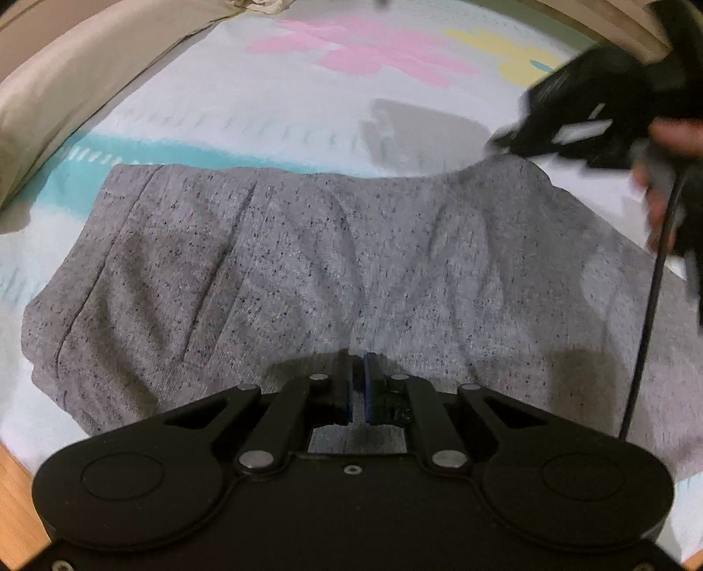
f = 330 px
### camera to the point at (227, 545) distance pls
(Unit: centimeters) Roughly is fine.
4 centimeters

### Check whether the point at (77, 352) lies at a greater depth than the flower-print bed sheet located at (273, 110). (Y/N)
N

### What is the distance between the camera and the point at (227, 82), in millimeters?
282 millimeters

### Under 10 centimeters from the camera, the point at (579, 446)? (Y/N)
Y

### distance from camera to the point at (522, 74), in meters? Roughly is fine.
0.39 meters

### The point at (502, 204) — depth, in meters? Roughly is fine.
0.20 meters

